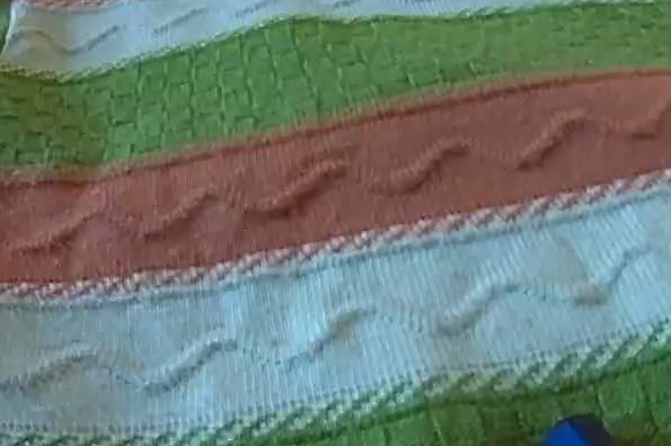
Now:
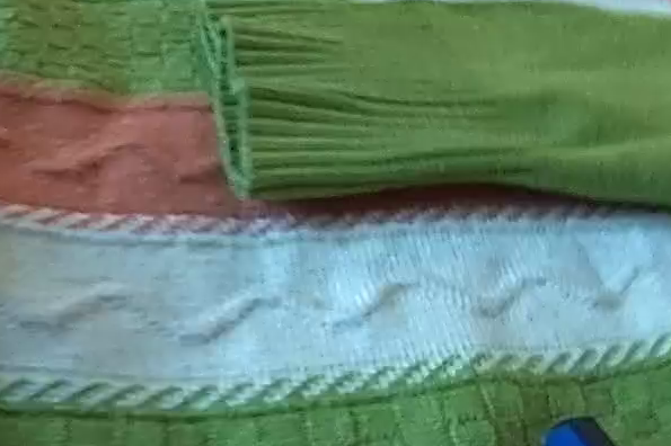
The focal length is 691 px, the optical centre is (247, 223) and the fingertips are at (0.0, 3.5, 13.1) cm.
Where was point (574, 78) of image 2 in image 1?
[560, 58]
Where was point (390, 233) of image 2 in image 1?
[349, 260]
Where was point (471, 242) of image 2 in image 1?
[435, 257]
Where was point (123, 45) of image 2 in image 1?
[101, 119]
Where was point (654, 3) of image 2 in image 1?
out of view
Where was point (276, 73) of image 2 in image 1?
[241, 118]
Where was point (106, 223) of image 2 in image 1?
[77, 290]
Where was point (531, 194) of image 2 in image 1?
[507, 192]
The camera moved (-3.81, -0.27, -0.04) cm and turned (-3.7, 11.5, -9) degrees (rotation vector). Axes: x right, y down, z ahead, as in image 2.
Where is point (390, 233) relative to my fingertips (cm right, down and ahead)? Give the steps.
Match in image 1: (349, 260)
Lens distortion: small
With the camera's turn undone = (349, 260) rotated by (3.7, -11.5, 9) degrees = (207, 220)
Parallax in x = 207 - 390 = -183 px
Pixels from centre = 207 - 247 = -40 px
Depth = (focal length · move right - pixels from centre · move ahead) / parallax = (691 · (-3.81) - (-40) · (-0.04)) / (-183) = (-2632.71 - 1.6) / (-183) = -2634.31 / (-183) = 14.4 cm
Right of the camera = (x - centre x) · depth / focal length = (390 - 247) · 14.4 / 691 = 3.0 cm
Down from the camera = (y - centre y) · depth / focal length = (233 - 223) · 14.4 / 691 = 0.2 cm
Offset = (right, down, depth) - fingertips = (3.0, 0.2, 14.4) - (0.0, 3.5, 13.1) = (3.0, -3.3, 1.3) cm
If I closed now, would that point be between the fingertips? no
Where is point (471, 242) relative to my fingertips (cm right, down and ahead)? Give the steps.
Match in image 1: (435, 257)
Lens distortion: small
With the camera's turn undone = (435, 257) rotated by (3.7, -11.5, 9) degrees = (288, 229)
Parallax in x = 288 - 471 = -183 px
Pixels from centre = 288 - 247 = 41 px
Depth = (focal length · move right - pixels from centre · move ahead) / parallax = (691 · (-3.81) - 41 · (-0.04)) / (-183) = (-2632.71 - (-1.64)) / (-183) = -2631.07 / (-183) = 14.4 cm
Right of the camera ≈ 4.9 cm
Down from the camera ≈ 0.4 cm
Offset = (right, down, depth) - fingertips = (4.9, 0.4, 14.4) - (0.0, 3.5, 13.1) = (4.9, -3.1, 1.3) cm
If I closed now, would that point be between the fingertips? no
